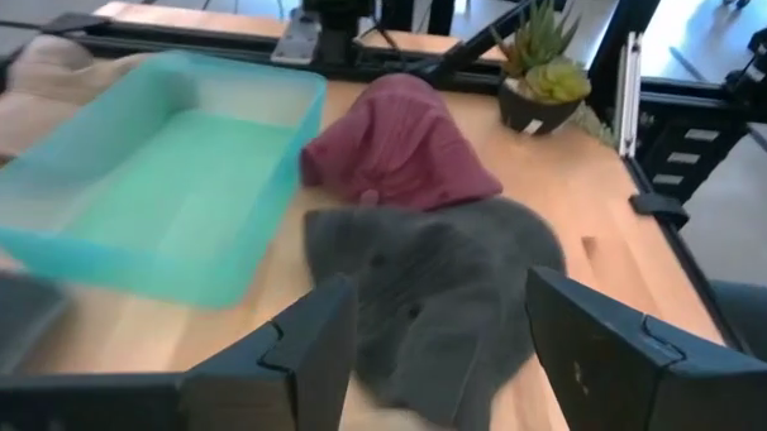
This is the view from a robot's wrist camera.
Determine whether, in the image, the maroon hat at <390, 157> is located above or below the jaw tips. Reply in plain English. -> The maroon hat at <390, 157> appears above the jaw tips in the image.
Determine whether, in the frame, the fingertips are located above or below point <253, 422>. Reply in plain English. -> The fingertips appear above point <253, 422> in the frame.
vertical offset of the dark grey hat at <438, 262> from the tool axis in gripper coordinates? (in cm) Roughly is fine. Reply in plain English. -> For the arm to point straight at the dark grey hat at <438, 262>, its up/down shift in the tool frame is 8 centimeters down.
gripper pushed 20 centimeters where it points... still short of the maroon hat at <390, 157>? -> Yes.
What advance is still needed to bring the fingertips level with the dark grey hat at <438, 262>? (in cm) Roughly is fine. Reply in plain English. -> Along where the gripper points, the separation between its tips and the dark grey hat at <438, 262> is 17 centimeters.
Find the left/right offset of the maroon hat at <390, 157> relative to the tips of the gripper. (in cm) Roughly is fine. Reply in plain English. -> The lateral move that lines the hand up with the maroon hat at <390, 157> is 2 centimeters to the left.
